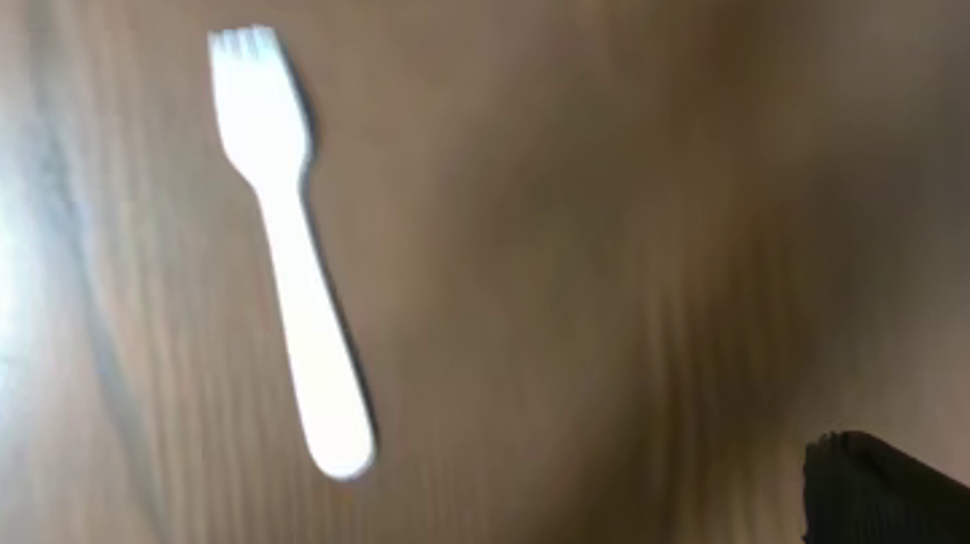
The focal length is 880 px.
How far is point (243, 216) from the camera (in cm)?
30.7
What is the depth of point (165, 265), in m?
0.304
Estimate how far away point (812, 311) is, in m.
0.348
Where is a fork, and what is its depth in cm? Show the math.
Pixel: (257, 100)
Edges: (243, 27), (338, 478)
Apparent size = sqrt((338 - 243)**2 + (478 - 27)**2) = 461 px
True size ~ 16.4 cm
Distance = focal length * true size / apparent size = 880 * 16.4 / 461 = 31.3 cm
